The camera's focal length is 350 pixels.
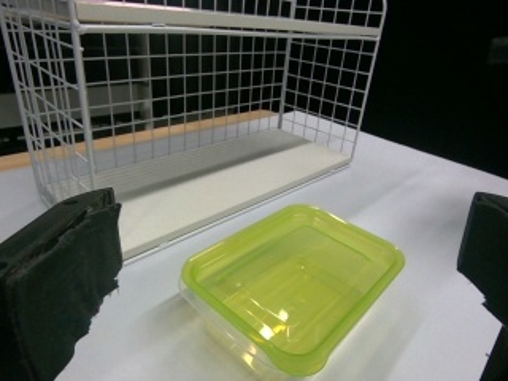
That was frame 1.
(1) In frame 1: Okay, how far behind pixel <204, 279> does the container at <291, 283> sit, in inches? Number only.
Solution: 1.6
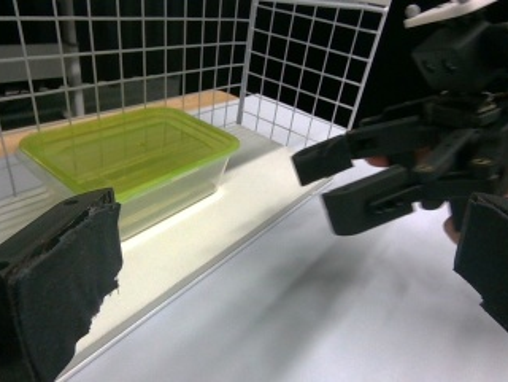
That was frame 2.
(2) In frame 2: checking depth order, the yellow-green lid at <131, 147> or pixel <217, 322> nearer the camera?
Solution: pixel <217, 322>
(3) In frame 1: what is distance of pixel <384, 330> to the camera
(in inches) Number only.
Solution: 10.3
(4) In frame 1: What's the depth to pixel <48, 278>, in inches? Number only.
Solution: 2.4
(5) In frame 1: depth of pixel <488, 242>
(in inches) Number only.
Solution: 3.0
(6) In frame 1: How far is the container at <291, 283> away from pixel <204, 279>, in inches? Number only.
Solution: 3.2
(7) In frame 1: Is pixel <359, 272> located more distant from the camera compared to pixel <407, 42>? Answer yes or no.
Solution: No
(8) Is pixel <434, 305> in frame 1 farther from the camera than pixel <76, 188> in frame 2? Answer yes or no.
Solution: Yes
